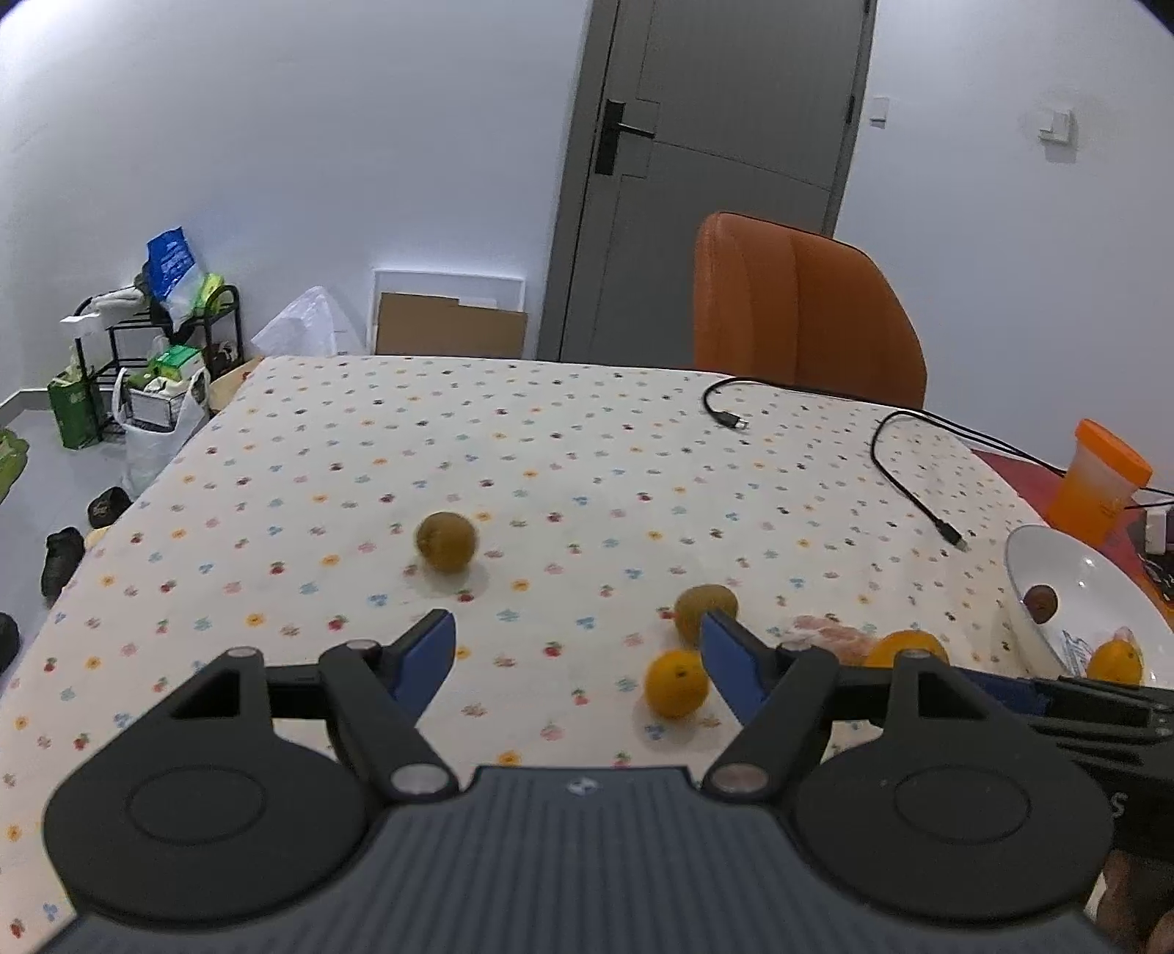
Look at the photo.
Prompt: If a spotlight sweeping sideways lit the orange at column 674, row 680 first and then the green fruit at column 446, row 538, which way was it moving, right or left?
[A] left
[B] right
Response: [A]

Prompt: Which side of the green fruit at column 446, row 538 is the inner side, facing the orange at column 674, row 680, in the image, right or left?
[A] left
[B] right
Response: [B]

